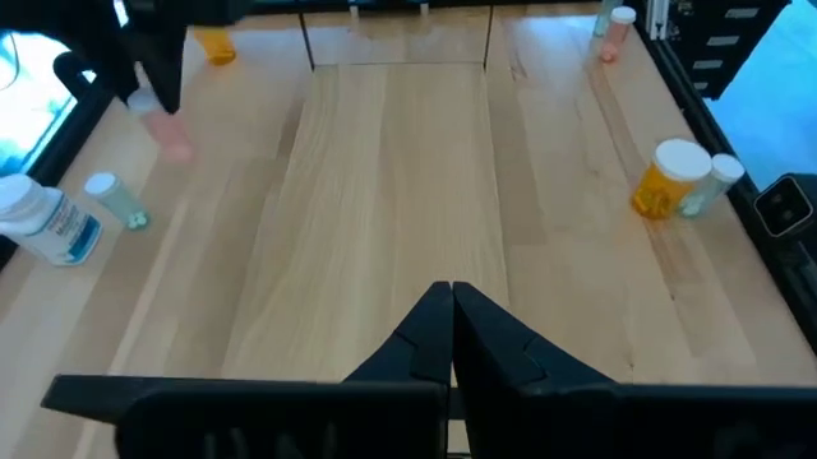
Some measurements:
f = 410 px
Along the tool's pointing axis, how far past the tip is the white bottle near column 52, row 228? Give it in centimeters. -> 24.2 cm.
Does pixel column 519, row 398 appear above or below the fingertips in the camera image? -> Below.
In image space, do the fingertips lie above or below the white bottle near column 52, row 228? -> Below.
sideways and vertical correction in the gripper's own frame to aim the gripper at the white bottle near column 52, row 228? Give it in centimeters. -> 32.8 cm to the left, then 6.4 cm down.
